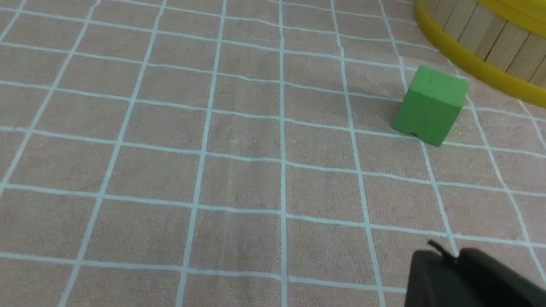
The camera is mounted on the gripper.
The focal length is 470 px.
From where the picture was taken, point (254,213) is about 0.25 m away.
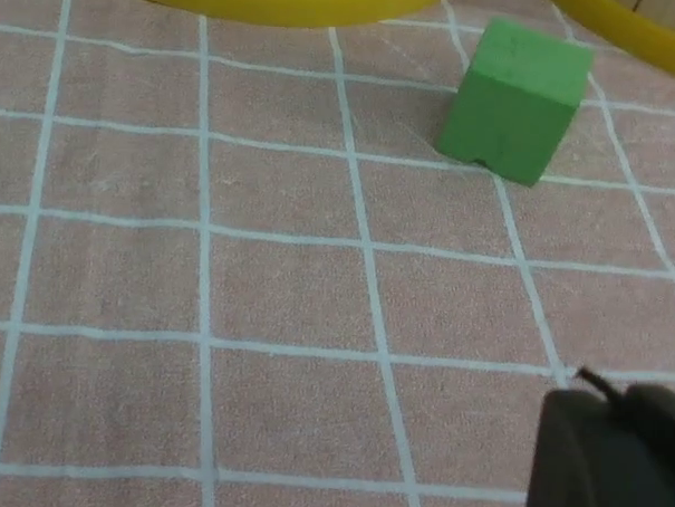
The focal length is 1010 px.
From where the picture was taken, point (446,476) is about 0.24 m away.
